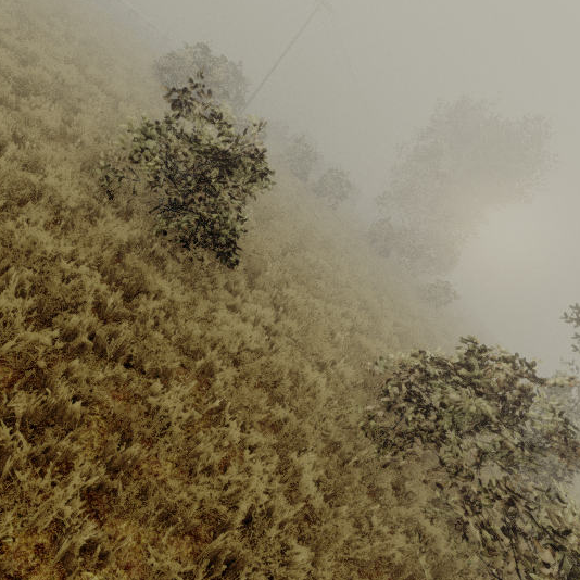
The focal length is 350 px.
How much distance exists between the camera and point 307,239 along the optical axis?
1335 centimetres

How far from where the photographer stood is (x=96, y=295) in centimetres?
462

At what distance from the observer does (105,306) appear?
4.65 meters

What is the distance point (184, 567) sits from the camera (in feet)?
9.60

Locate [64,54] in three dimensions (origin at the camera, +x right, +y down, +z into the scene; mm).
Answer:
(-6339, -6660, 9993)

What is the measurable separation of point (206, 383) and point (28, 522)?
8.26ft

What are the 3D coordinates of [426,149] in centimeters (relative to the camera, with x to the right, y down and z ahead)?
(993, -1023, 2451)

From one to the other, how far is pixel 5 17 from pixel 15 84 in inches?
179

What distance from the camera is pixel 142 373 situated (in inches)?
175

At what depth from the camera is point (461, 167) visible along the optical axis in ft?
87.0

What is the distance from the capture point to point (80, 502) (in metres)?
2.82

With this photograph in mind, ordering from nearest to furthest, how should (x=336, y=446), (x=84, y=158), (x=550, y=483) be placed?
(x=336, y=446)
(x=84, y=158)
(x=550, y=483)

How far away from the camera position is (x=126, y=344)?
13.8 feet

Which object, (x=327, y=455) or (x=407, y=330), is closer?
(x=327, y=455)

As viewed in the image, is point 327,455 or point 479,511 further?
point 327,455

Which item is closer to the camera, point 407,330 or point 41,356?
point 41,356

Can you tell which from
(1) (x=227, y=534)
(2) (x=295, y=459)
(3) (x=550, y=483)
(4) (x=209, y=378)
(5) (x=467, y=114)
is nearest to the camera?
(1) (x=227, y=534)

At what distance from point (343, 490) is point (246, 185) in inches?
197

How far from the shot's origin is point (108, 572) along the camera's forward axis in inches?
106

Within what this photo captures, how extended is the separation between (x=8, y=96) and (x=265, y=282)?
5.95m

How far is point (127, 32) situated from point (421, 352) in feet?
89.6
